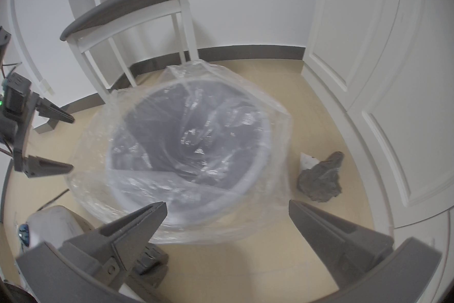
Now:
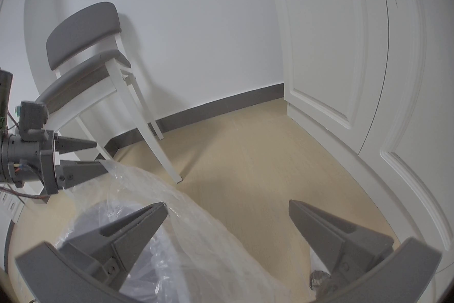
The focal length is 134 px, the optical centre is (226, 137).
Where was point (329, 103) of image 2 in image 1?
[336, 69]
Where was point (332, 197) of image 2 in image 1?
[321, 136]
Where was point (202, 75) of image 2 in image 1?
[236, 20]
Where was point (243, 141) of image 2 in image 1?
[261, 82]
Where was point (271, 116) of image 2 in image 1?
[288, 71]
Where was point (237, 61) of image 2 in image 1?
[270, 16]
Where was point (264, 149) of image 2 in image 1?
[277, 92]
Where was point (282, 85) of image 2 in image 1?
[303, 49]
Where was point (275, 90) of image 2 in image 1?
[296, 52]
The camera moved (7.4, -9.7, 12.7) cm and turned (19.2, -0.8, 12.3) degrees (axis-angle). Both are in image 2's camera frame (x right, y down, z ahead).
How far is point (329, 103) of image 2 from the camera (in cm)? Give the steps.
Match in image 1: (336, 69)
Lens distortion: too large to triangulate
Depth by eye ≈ 32.2 cm
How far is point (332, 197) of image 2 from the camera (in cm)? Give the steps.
Match in image 1: (321, 136)
Lens distortion: too large to triangulate
Depth by eye ≈ 28.1 cm
